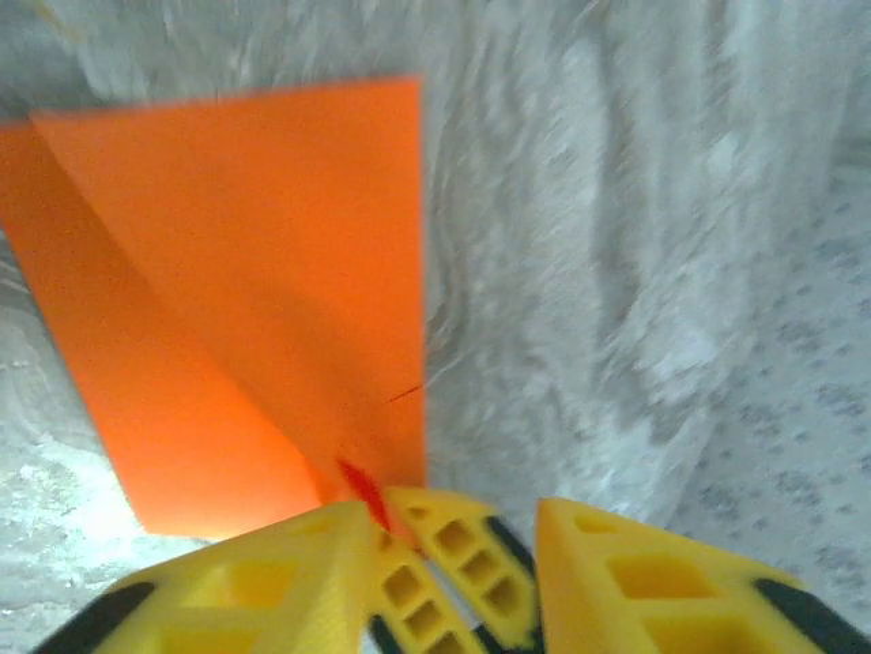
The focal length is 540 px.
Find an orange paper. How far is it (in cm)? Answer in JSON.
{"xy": [219, 252], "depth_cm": 12.4}
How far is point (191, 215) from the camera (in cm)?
11.6
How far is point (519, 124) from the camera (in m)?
0.186
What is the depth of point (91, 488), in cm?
12.2
